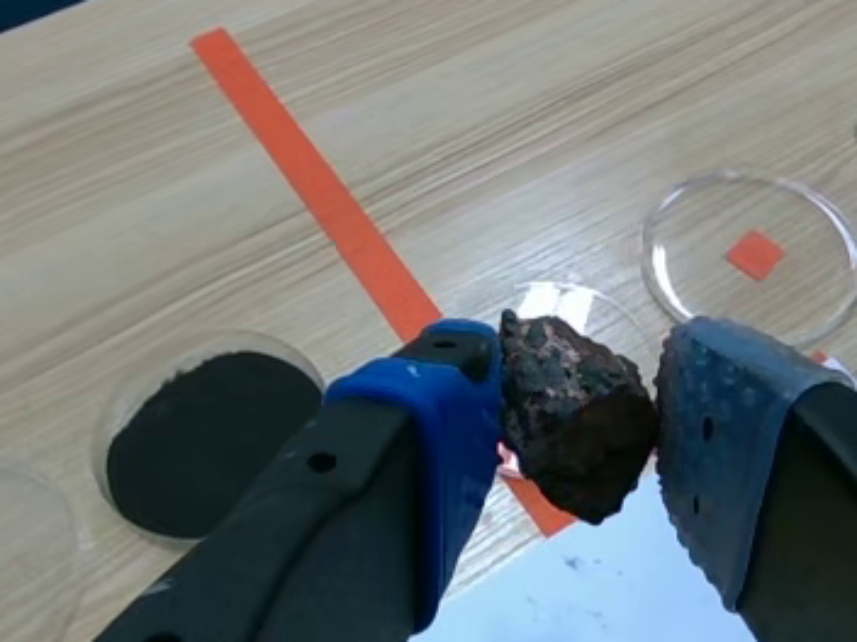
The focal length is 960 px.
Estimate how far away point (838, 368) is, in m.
0.374
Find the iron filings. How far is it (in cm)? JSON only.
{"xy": [208, 446], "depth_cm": 35.9}
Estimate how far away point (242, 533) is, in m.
0.089
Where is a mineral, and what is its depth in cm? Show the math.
Position in the image: (573, 402)
Edge pixels: (505, 382), (644, 463)
Size in the image = √((644 − 505)² + (463 − 382)²) = 161 px
Physical size ≈ 2.4 cm
Depth = focal length × physical size ÷ size in the image = 960 × 2.4 ÷ 161 = 14.3 cm
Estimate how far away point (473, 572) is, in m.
0.332
